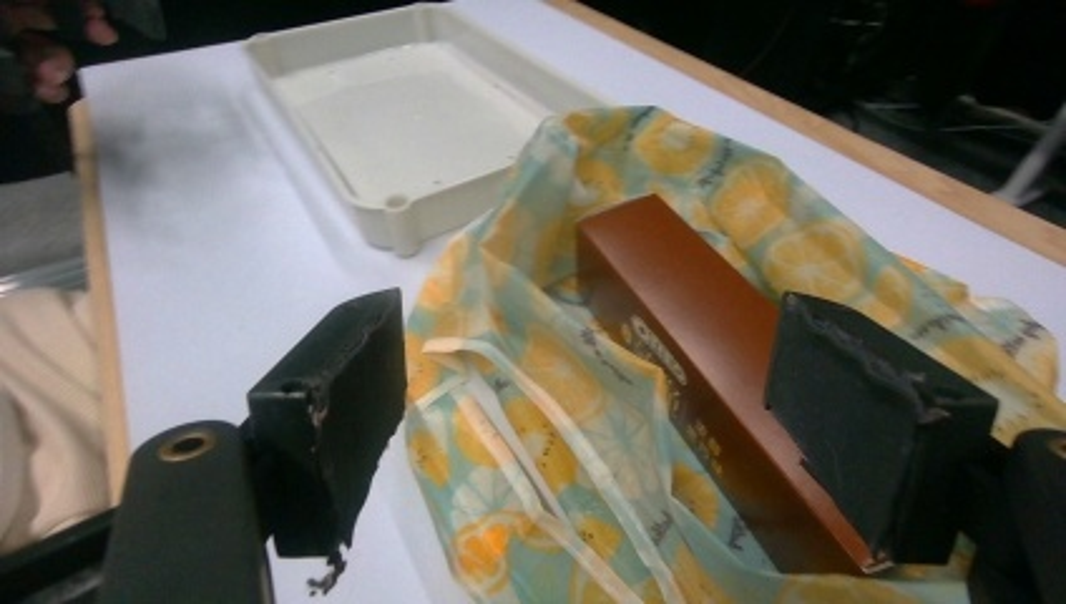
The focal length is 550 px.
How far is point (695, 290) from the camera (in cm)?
24.0
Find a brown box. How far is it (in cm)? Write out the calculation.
Pixel: (680, 308)
Opposite edges: (611, 209), (873, 569)
Span in the image = sqrt((873 - 611)^2 + (569 - 209)^2) = 445 px
Physical span ≈ 18.3 cm
Distance from the camera = focal length * physical span / span in the image = 550 * 18.3 / 445 = 22.6 cm
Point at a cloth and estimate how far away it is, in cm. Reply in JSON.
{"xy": [587, 517], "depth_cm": 20.8}
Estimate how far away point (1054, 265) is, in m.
0.338
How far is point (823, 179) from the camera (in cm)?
40.2
